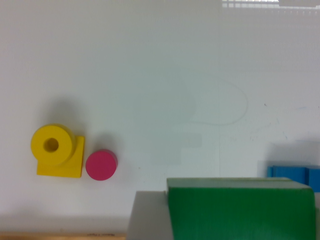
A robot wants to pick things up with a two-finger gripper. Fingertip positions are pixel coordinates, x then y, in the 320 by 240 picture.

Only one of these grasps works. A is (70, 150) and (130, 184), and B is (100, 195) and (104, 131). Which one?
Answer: B

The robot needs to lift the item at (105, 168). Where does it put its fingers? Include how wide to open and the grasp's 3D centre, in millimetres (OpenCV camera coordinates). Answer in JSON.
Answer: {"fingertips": [[94, 183], [110, 144]], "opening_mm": 50, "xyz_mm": [-70, 53, 372]}

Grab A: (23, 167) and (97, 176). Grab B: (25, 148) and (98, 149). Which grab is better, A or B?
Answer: B

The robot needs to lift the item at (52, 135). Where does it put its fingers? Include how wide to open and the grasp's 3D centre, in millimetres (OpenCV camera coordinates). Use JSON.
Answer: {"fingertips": [[29, 149], [94, 151]], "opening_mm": 76, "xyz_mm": [-118, 36, 367]}

